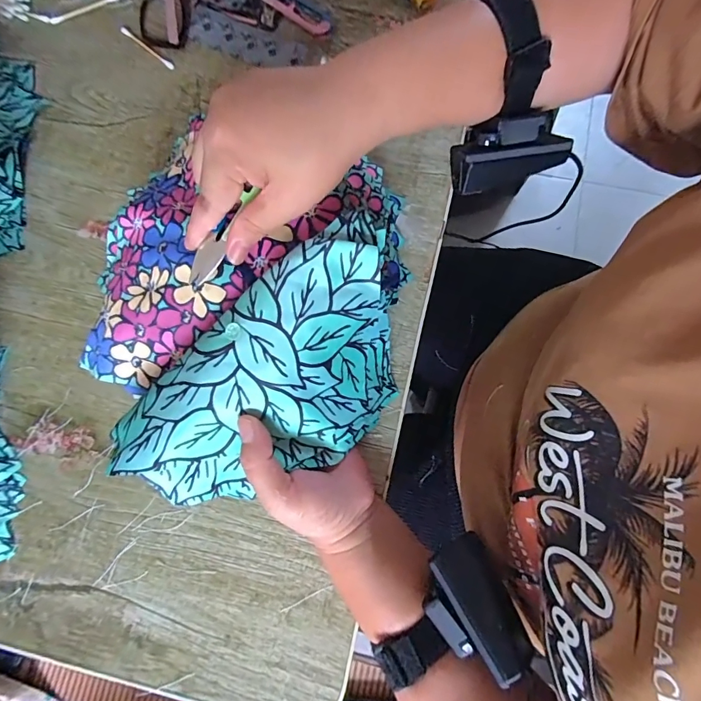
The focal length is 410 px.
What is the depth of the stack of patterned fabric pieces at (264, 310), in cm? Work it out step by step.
Edge pixels: (198, 116), (198, 504)
Actual span ≈ 26.8 cm
Span in pixels = 504 - 116 = 388 px
Distance = focal length * actual span / span in pixels = 410 * 26.8 / 388 = 28.3 cm
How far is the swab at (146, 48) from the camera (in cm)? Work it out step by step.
Edge pixels: (120, 27), (174, 68)
Actual span ≈ 6.4 cm
Span in pixels = sqrt((174 - 120)^2 + (68 - 27)^2) = 68 px
Distance = focal length * actual span / span in pixels = 410 * 6.4 / 68 = 38.6 cm
